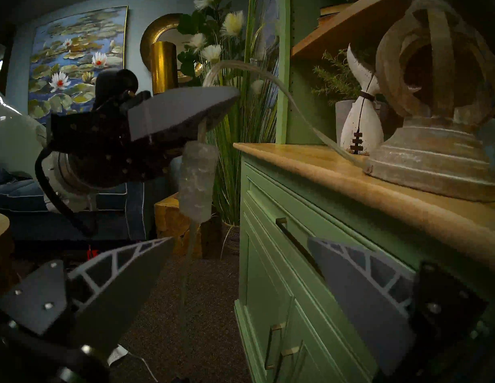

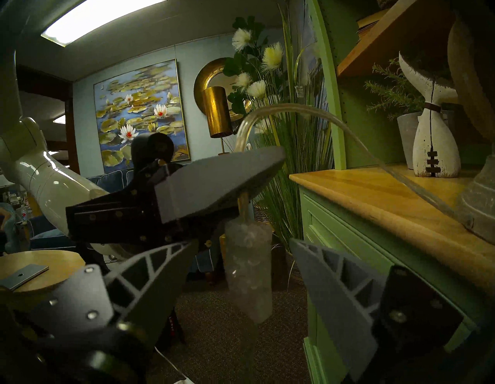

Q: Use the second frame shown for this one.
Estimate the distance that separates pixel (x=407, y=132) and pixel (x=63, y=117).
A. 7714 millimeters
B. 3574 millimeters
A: B.
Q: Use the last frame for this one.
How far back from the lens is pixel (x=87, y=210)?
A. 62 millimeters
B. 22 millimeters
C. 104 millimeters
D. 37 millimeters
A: C.
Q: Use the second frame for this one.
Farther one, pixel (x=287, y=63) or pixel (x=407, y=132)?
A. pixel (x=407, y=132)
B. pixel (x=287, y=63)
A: B.
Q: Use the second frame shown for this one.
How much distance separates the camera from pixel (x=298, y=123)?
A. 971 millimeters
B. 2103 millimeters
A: A.
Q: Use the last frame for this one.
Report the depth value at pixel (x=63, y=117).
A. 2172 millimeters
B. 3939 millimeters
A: A.
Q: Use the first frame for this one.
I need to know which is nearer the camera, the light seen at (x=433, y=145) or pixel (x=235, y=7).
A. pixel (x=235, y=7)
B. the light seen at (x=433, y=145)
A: B.
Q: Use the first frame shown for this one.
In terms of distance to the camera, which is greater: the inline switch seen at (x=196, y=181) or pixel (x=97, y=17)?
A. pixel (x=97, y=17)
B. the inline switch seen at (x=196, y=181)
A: A.
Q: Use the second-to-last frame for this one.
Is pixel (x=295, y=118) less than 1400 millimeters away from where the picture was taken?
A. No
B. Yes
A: B.
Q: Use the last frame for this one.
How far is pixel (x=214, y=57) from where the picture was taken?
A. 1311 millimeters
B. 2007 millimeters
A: B.
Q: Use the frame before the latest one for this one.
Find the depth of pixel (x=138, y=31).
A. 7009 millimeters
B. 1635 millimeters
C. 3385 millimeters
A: B.
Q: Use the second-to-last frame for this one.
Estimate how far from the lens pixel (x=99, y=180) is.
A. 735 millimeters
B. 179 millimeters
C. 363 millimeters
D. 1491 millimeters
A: B.
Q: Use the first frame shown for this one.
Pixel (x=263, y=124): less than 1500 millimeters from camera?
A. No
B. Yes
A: B.
